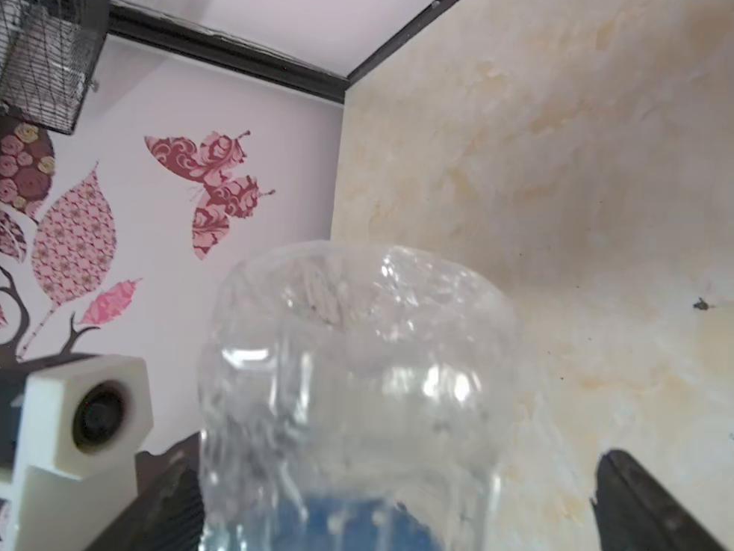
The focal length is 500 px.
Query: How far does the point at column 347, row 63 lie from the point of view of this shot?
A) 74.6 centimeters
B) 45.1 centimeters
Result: A) 74.6 centimeters
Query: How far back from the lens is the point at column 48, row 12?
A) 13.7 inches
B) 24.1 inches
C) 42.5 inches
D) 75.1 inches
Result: B) 24.1 inches
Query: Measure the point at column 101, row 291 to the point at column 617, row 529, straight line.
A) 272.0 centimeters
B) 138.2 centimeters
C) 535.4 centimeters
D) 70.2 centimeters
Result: D) 70.2 centimeters
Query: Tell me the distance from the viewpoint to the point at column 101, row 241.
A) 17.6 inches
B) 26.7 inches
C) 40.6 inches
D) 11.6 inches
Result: B) 26.7 inches
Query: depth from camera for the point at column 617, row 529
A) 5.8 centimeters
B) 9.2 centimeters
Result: B) 9.2 centimeters
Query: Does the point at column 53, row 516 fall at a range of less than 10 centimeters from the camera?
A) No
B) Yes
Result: A) No
